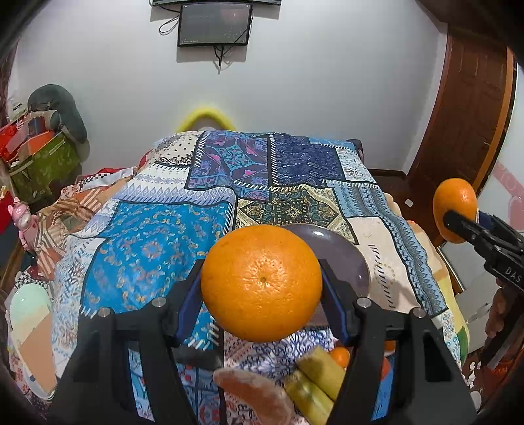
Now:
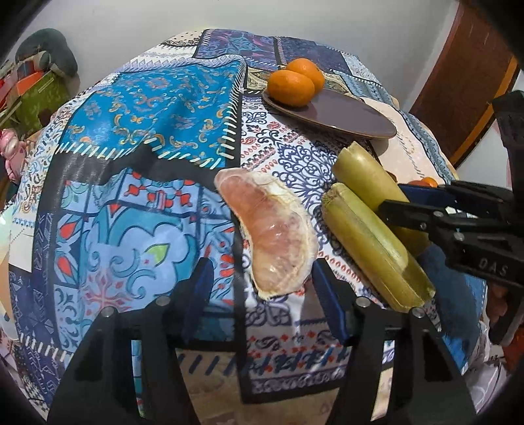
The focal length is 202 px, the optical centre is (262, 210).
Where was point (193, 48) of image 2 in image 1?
[186, 171]
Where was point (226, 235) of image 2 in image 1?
[214, 401]
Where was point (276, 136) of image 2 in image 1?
hidden
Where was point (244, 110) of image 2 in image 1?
hidden
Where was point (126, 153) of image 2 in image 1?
hidden
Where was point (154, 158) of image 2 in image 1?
hidden
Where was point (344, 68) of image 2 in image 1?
[338, 172]
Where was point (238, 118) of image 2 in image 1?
hidden
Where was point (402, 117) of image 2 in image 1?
[390, 231]
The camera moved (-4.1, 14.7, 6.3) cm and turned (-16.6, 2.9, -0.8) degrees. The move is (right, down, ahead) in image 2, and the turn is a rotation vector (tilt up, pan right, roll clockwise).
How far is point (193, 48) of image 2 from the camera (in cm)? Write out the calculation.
In image 1: (186, 171)
Lens distortion: too large to triangulate
Depth by eye ≈ 31.6 cm
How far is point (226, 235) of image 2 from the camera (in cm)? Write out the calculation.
In image 1: (214, 401)
Lens distortion: too large to triangulate
Depth by eye ≈ 13.2 cm
